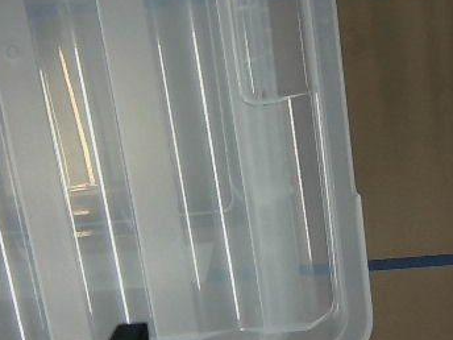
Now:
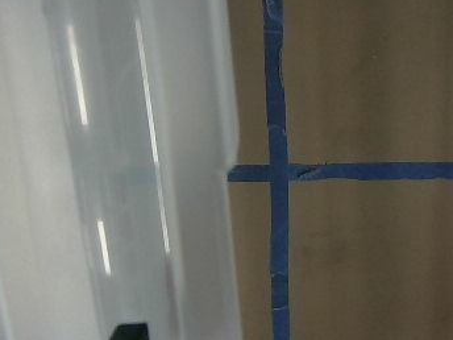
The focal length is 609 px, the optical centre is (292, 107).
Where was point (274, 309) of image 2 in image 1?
hidden
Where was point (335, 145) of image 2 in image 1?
out of view
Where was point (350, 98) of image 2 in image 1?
out of view
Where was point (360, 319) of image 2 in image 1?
[378, 96]
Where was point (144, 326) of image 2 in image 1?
on the gripper
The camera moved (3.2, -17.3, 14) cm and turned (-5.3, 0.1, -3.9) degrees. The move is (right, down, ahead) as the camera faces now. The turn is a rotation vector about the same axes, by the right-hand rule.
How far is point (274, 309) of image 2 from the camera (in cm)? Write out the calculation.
Match in image 1: hidden, so can't triangulate
Depth by eye ~ 35.2 cm
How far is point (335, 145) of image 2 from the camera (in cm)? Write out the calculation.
Match in image 1: out of view, so can't triangulate
Depth by eye ~ 32.4 cm
